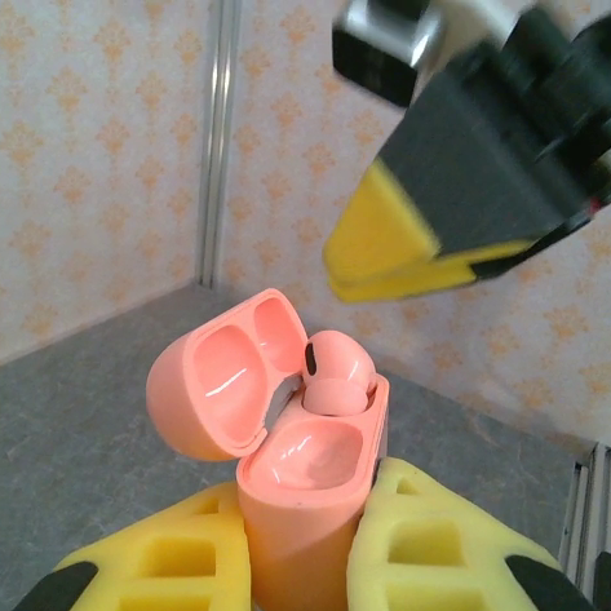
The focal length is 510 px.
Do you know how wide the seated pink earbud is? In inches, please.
0.6 inches

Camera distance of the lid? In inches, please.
3.4 inches

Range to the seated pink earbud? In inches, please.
4.1 inches

